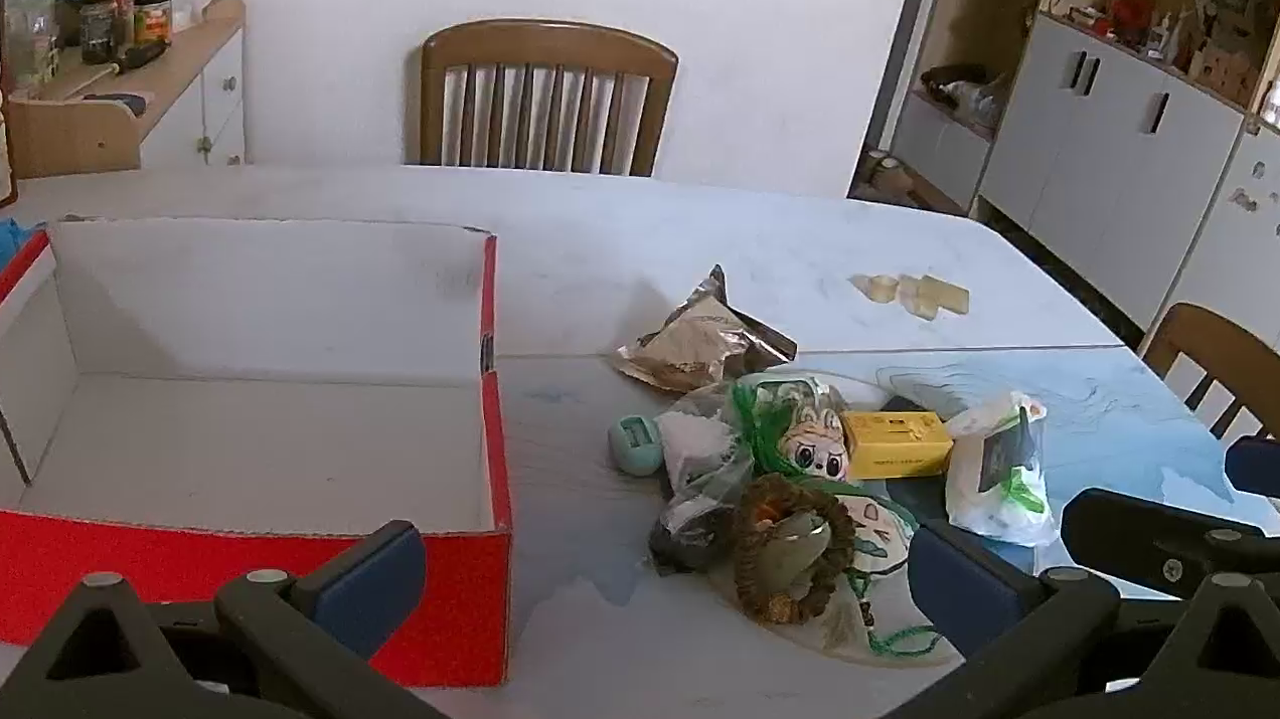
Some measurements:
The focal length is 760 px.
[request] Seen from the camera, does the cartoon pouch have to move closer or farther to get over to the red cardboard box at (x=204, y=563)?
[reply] closer
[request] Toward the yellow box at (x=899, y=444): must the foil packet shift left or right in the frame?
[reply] right
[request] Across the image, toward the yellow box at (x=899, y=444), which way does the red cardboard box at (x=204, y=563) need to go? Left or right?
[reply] right
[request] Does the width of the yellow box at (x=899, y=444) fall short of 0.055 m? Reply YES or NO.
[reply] YES
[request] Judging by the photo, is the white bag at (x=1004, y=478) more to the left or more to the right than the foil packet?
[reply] right
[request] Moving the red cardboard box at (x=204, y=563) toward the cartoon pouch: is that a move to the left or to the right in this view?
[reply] right
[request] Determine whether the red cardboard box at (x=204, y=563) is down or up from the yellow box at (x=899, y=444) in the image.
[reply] down
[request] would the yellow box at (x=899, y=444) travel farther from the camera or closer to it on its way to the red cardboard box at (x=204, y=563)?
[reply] closer
